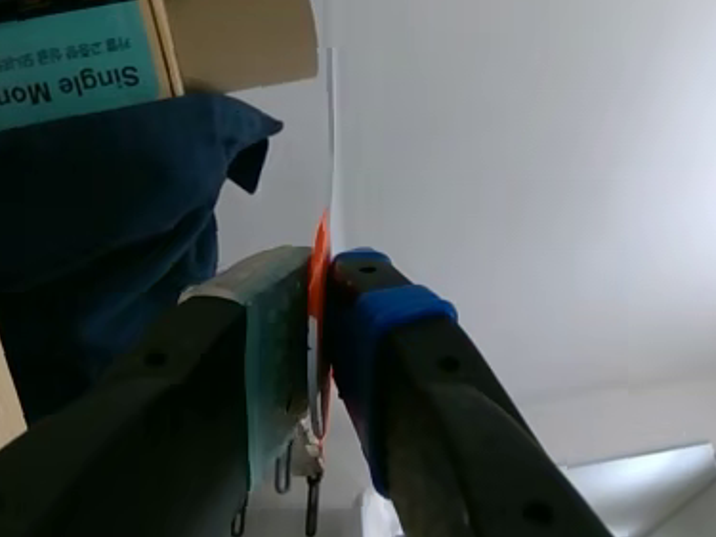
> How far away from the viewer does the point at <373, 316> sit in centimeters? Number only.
10
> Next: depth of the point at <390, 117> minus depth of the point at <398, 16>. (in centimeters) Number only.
18
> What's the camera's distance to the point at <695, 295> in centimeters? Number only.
185
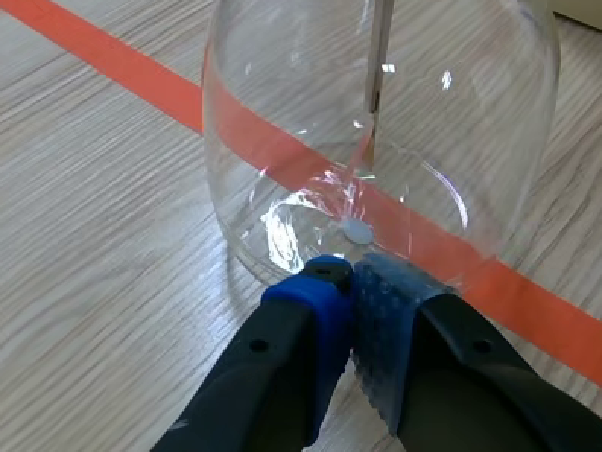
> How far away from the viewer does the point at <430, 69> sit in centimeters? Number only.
14
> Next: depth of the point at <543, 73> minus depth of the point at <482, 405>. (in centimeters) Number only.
6
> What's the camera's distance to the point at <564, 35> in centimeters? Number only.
27
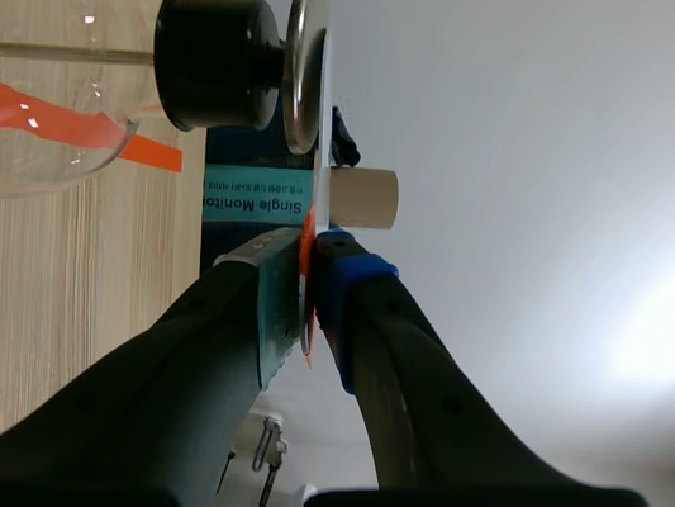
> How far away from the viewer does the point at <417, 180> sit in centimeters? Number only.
117
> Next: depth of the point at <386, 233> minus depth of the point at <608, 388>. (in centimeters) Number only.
-46
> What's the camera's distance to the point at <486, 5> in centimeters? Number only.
86
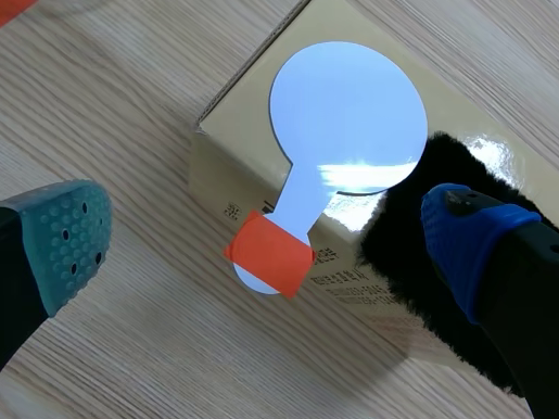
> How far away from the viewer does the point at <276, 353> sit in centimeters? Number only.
25
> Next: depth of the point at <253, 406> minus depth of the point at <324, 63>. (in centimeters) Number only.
6
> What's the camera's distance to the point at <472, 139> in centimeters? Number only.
19
